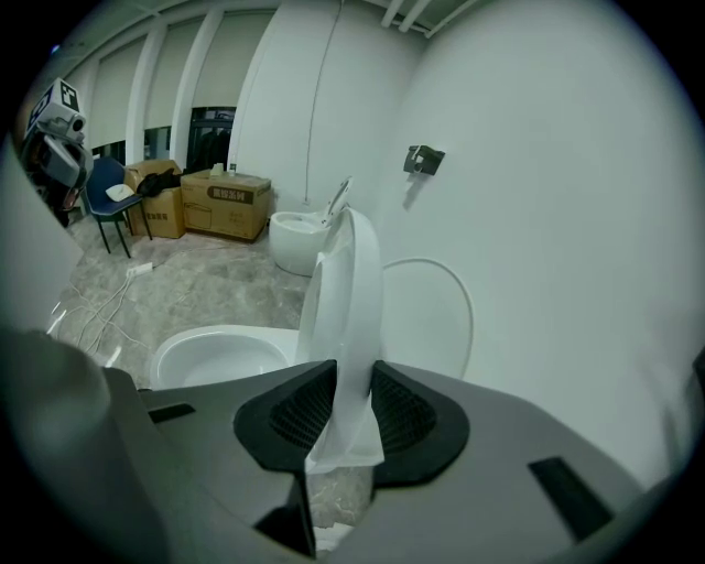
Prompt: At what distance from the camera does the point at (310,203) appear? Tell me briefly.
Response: 5.8ft.

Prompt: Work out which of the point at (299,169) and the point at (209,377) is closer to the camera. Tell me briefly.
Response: the point at (209,377)

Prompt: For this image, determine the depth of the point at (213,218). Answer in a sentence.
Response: I'd estimate 4.0ft.

